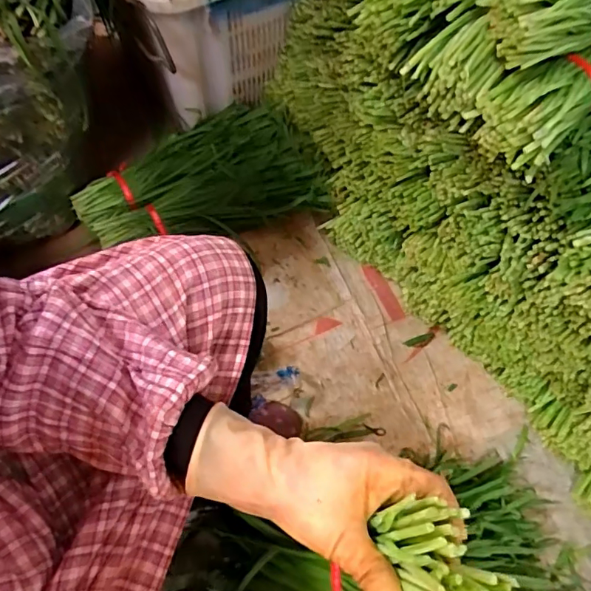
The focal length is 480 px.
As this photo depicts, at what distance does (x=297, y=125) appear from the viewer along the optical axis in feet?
3.022

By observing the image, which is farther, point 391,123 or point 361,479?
point 391,123

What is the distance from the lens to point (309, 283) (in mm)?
909

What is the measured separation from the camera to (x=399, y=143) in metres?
0.755

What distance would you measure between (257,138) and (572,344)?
65.9cm

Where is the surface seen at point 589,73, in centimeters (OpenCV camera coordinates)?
(32.1, -24.3, 52.6)

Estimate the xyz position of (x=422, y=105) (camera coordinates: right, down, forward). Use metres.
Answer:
(0.179, -0.269, 0.680)

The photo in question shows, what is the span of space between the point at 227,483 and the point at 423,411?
1.857 ft

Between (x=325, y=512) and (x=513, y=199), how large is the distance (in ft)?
1.817

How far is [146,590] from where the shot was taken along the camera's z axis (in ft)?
1.136

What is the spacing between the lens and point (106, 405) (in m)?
0.317

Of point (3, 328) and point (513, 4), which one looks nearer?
point (3, 328)

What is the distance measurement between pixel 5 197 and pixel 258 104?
485 mm

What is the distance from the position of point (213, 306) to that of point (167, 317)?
3.8cm

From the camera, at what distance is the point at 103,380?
0.321 metres

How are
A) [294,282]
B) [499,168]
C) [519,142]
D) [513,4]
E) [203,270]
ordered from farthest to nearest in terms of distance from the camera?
[294,282] → [499,168] → [519,142] → [513,4] → [203,270]

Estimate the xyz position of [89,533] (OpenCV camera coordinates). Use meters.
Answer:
(-0.146, 0.168, 0.340)

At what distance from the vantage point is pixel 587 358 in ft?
2.180

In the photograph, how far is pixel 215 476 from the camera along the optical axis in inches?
12.38

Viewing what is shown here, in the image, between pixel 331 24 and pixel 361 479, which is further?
pixel 331 24

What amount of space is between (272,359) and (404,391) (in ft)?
0.773

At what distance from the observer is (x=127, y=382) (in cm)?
33.3

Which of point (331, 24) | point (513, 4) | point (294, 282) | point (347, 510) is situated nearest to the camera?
point (347, 510)
